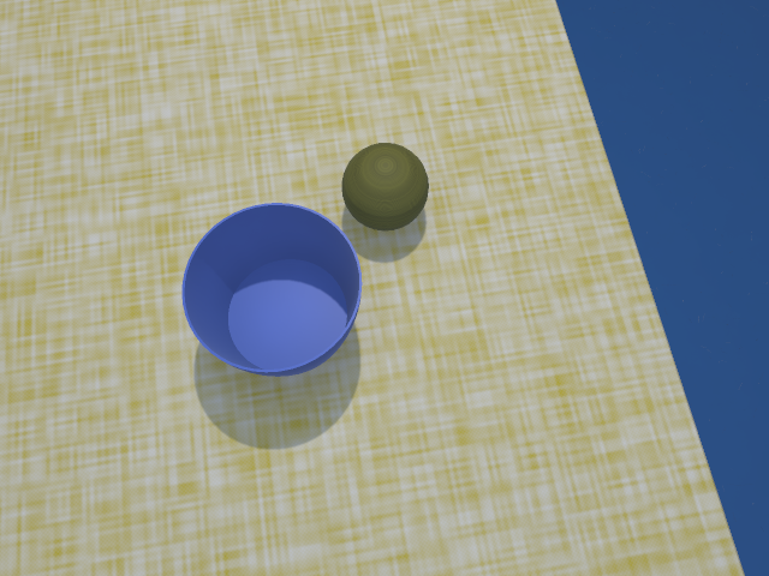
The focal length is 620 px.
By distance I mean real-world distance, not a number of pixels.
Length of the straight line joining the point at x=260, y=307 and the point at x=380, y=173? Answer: 0.136 m
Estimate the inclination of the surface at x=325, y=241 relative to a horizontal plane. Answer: 81°
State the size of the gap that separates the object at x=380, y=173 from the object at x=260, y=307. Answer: 0.033 m
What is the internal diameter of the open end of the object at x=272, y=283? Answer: 0.113 m
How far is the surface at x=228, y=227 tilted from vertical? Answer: 6°
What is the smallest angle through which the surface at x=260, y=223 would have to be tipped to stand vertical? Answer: 8°
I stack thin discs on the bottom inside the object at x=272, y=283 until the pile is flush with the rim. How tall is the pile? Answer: 0.070 m
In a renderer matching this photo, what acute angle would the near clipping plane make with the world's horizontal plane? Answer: 19°
